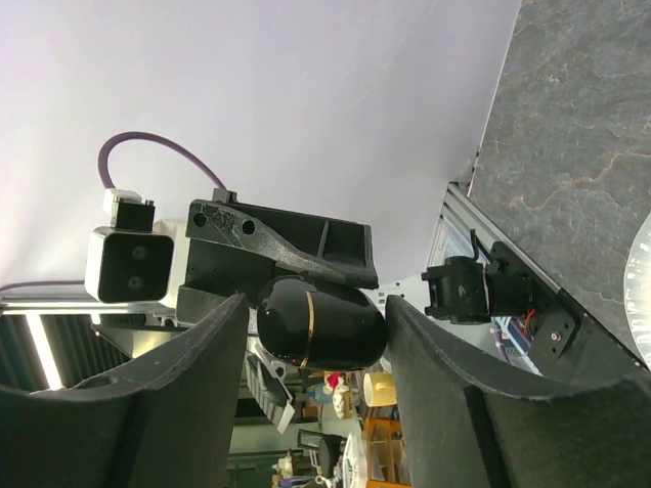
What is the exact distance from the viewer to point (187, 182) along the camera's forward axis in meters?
0.744

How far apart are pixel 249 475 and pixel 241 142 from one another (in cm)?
432.2

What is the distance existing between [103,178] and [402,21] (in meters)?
0.586

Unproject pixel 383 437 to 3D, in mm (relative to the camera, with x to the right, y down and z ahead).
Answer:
(390, 1304, 2683)

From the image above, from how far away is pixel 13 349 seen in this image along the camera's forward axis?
273.4cm

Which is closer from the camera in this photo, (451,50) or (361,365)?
(361,365)

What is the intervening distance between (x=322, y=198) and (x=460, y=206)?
0.869ft

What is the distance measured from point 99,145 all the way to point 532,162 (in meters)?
0.701

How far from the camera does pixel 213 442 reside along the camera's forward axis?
9.2cm

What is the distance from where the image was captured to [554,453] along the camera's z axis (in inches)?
1.83

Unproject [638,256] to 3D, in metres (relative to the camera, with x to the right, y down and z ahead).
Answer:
(0.279, 0.011, 0.355)

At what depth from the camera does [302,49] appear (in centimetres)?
65.8

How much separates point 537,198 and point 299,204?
0.425m

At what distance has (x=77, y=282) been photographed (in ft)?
2.694

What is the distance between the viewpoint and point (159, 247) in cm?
24.3

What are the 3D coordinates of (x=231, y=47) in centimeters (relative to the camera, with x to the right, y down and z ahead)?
(-15.2, -31.8, 64.2)

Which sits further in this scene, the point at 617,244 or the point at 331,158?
the point at 331,158

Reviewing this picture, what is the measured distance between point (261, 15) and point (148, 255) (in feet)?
1.745

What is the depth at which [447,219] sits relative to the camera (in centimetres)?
81.7

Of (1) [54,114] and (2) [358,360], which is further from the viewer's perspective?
(1) [54,114]

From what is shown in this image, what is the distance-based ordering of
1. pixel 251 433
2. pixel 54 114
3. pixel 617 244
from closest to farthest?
pixel 617 244 → pixel 54 114 → pixel 251 433

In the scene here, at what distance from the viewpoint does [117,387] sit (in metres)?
0.065

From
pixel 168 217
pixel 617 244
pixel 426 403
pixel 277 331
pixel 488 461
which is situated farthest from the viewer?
pixel 168 217
